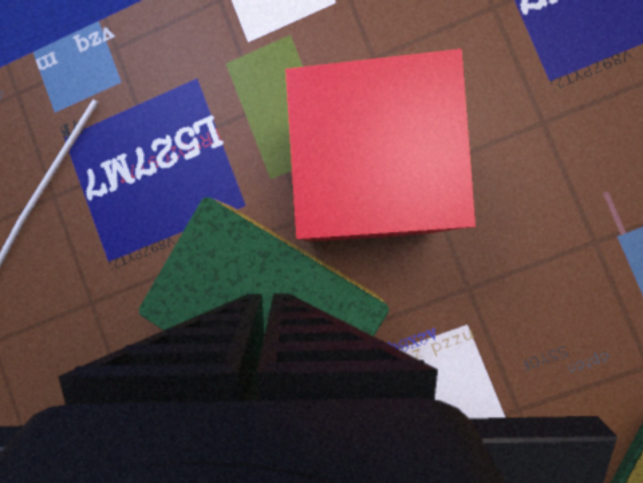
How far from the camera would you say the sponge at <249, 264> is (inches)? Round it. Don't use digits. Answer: Six inches.
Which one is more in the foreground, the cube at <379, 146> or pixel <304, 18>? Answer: The cube at <379, 146>.
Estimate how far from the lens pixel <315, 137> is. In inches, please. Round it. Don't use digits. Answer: Five inches.
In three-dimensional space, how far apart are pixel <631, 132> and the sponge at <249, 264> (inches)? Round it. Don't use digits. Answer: Seven inches.
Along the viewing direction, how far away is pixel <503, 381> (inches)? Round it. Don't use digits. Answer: Seven inches.
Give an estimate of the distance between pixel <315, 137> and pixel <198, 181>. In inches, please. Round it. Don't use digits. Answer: Three inches.
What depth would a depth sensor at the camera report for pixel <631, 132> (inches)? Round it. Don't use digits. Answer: Eight inches.
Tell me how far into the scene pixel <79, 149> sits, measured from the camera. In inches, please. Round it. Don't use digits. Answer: Eight inches.
